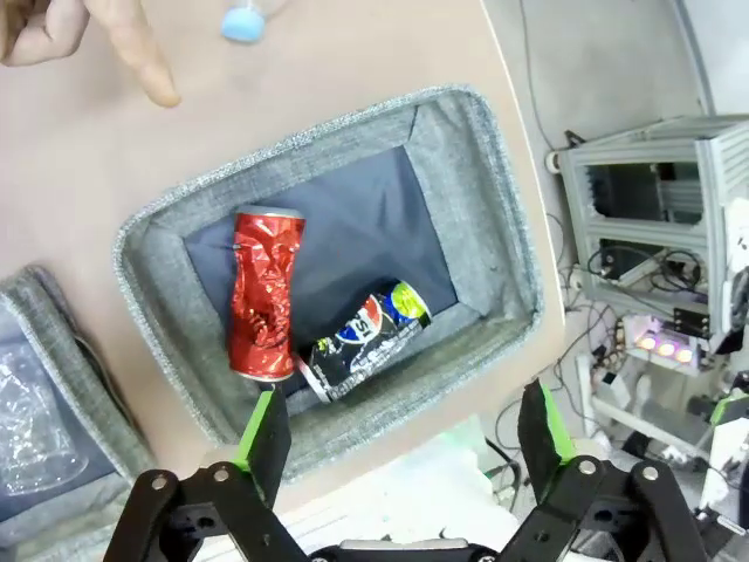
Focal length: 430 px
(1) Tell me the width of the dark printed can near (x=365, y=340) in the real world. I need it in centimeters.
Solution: 4.7 centimeters
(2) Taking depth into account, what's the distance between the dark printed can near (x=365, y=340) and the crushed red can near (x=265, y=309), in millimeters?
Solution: 85 millimeters
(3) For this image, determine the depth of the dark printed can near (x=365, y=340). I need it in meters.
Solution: 0.333 meters
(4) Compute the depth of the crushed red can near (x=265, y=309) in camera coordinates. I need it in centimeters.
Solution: 29.3 centimeters
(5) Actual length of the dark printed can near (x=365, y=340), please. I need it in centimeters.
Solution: 11.4 centimeters
